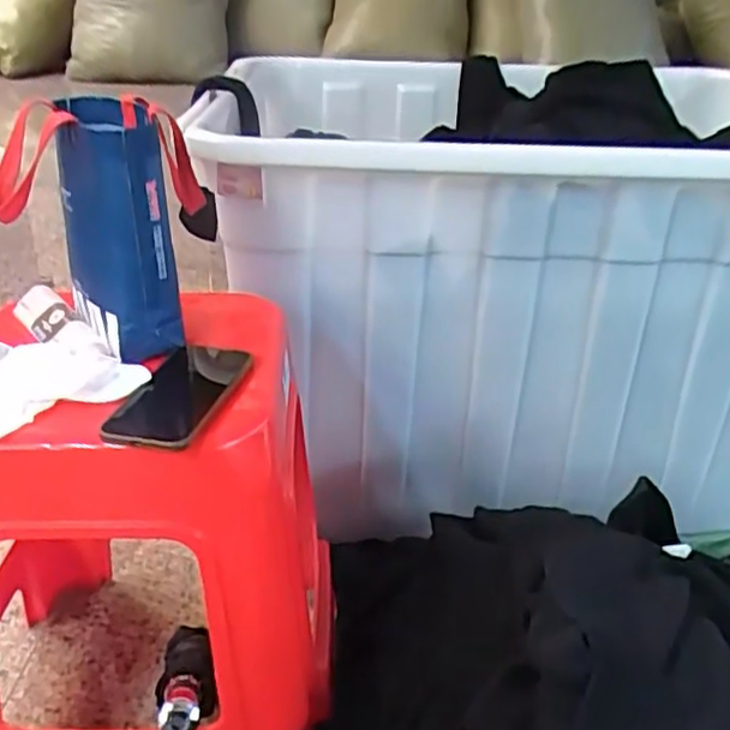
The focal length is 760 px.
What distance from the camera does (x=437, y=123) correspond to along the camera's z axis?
4.261 ft

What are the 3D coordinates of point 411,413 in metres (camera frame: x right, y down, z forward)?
(0.066, 0.069, 1.086)

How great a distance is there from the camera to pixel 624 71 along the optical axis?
950mm

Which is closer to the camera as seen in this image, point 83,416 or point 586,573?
point 83,416

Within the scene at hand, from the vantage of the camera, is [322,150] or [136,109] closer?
[136,109]

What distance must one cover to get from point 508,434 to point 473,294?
0.23 meters

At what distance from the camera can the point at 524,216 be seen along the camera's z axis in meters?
0.86

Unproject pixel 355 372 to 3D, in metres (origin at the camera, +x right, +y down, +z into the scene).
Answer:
(-0.012, 0.011, 1.050)

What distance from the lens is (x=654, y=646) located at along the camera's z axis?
2.038 feet

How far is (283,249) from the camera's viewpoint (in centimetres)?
93.2

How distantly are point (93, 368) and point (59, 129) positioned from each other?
195 millimetres

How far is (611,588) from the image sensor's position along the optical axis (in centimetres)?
68.4

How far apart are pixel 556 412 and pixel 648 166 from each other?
1.190 ft

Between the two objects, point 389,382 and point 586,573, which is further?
point 389,382

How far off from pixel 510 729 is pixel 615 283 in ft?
1.72

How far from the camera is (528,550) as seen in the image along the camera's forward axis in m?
0.77

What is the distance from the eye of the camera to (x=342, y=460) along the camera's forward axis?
3.729ft

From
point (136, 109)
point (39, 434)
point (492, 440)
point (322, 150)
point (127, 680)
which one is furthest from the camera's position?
point (492, 440)

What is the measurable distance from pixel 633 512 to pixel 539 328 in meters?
0.28

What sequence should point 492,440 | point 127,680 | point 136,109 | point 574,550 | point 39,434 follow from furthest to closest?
1. point 492,440
2. point 127,680
3. point 574,550
4. point 136,109
5. point 39,434

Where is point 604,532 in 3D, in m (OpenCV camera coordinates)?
(0.241, 0.168, 0.771)

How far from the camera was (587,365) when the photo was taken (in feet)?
3.31

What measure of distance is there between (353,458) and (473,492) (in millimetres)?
182
